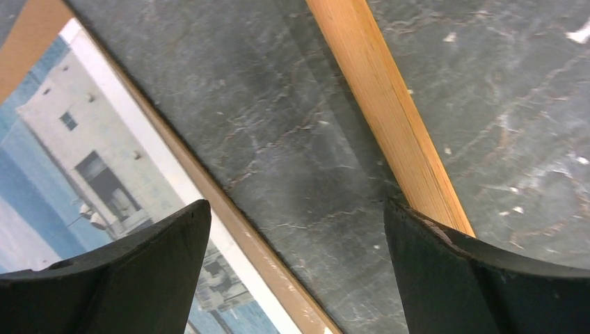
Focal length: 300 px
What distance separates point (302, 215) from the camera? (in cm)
16.4
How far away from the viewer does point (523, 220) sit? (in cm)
13.9
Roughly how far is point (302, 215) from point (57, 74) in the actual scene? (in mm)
159
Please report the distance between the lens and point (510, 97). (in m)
0.125
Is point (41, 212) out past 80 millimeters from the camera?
Yes.
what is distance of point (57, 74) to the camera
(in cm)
16.8
